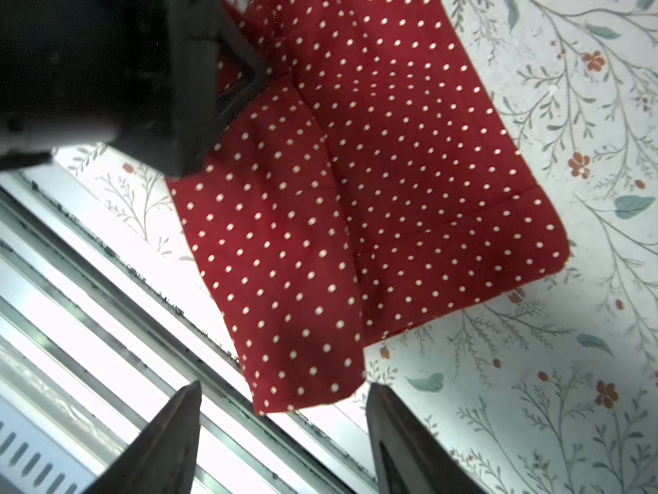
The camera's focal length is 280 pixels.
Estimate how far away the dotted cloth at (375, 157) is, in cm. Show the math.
Actual span ~ 24.2 cm
Edge pixels: (195, 257), (487, 95)
Span in pixels = sqrt((487 - 195)**2 + (257 - 95)**2) = 334 px
Distance = focal length * actual span / span in pixels = 280 * 24.2 / 334 = 20.3 cm
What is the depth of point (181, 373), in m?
0.203
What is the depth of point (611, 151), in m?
0.222
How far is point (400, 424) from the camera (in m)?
0.072
